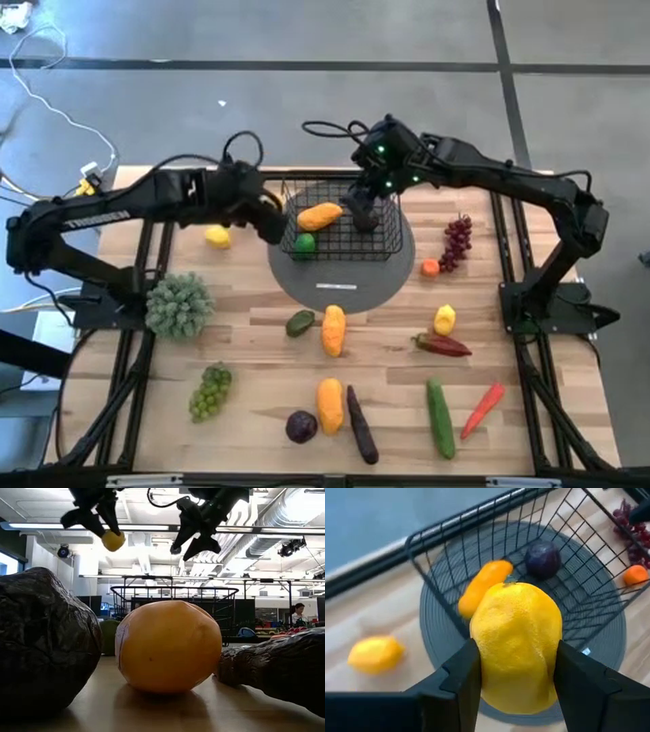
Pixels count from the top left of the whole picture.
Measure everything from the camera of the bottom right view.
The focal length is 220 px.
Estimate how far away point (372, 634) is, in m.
0.329
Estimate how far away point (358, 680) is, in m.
0.305
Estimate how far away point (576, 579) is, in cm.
42.5
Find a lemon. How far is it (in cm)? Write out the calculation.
Pixel: (516, 647)
Opposite edges: (516, 583), (516, 714)
Size in the image = 714 − 583 = 131 px
Actual size ≈ 5.9 cm
Depth = focal length × actual size ÷ size in the image = 220 × 5.9 ÷ 131 = 9.9 cm
